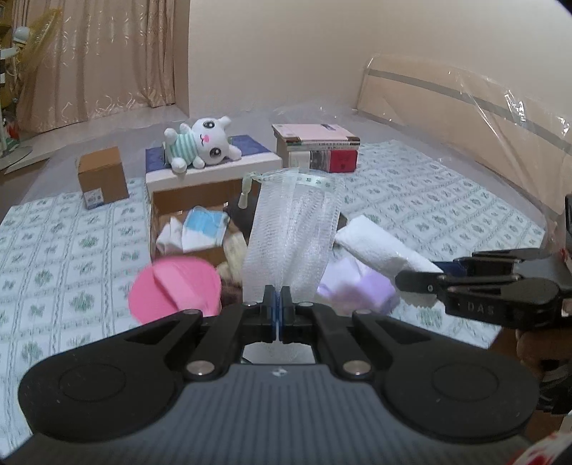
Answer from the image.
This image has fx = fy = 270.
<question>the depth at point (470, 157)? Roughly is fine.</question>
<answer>approx. 114 centimetres</answer>
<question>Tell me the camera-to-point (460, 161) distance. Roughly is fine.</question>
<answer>approx. 107 centimetres</answer>
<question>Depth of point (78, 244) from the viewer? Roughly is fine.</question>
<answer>approx. 44 centimetres</answer>
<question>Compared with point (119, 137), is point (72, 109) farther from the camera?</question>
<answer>yes</answer>
